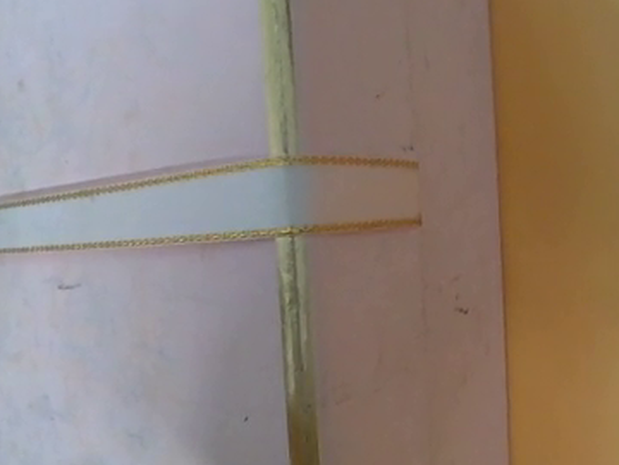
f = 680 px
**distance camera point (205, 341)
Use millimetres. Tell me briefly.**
The camera sees point (205, 341) at a depth of 96 mm.

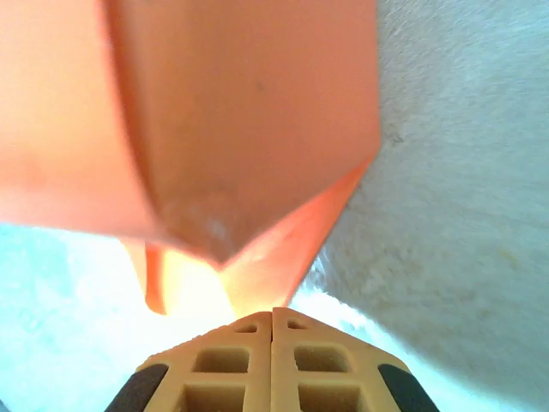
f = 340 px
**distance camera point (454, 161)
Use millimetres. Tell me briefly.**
The camera sees point (454, 161) at a depth of 77 mm.

